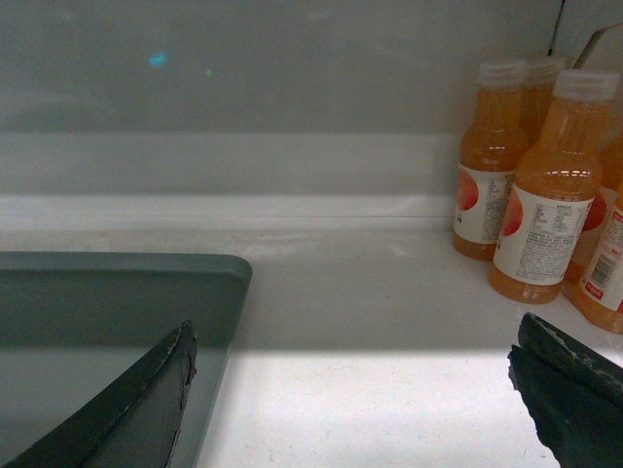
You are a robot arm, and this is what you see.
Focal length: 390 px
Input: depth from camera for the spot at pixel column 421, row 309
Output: 356 millimeters.
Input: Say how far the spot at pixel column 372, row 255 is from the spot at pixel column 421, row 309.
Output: 98 millimeters.
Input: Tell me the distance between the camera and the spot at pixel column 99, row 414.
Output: 68 millimeters.
